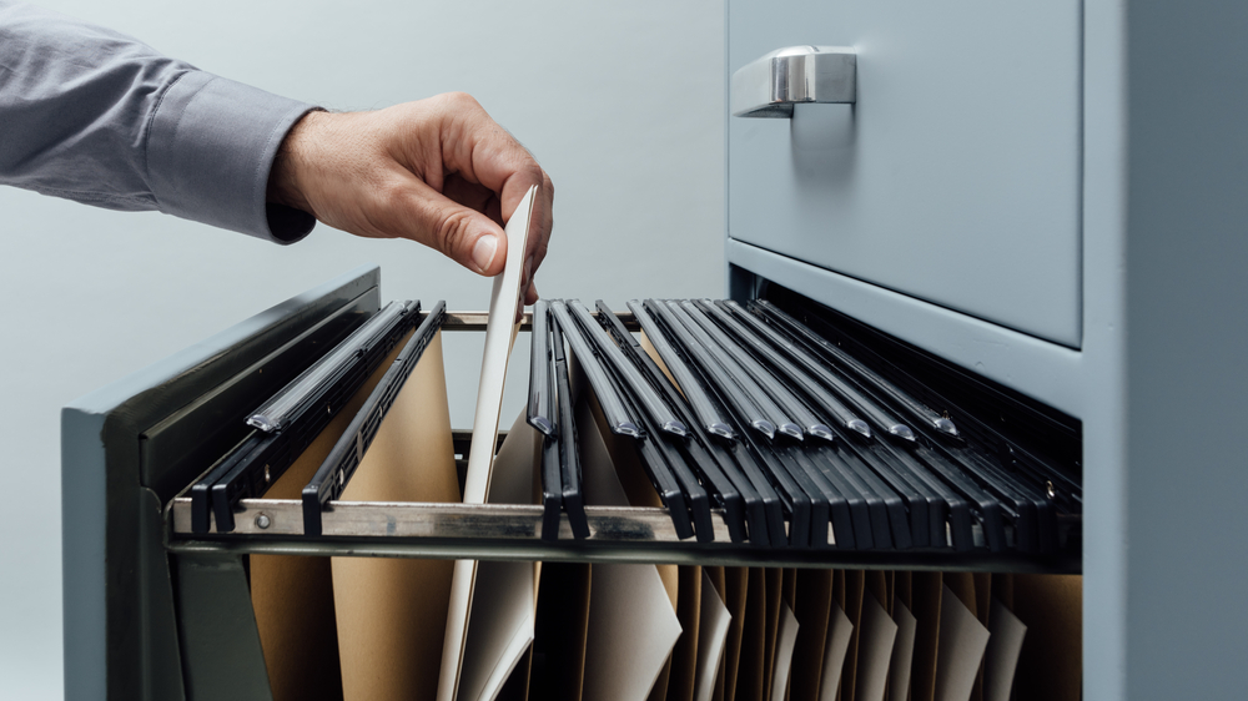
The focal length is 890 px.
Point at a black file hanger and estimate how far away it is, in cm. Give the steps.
Pixel: (665, 442)
Opposite edges: (600, 299), (713, 539)
Size in the image = sqrt((713 - 600)**2 + (539 - 299)**2) = 265 px
Physical size ~ 12.7 cm
Depth = focal length * physical size / size in the image = 890 * 12.7 / 265 = 42.7 cm
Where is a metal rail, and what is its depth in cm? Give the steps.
Pixel: (522, 540)
Opposite edges: (166, 522), (1077, 565)
Size in the image = sqrt((1077 - 166)**2 + (565 - 522)**2) = 912 px
Physical size ~ 38.9 cm
Depth = focal length * physical size / size in the image = 890 * 38.9 / 912 = 38.0 cm
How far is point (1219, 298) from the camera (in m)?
0.333
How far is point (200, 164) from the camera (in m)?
0.648
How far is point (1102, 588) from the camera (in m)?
0.348
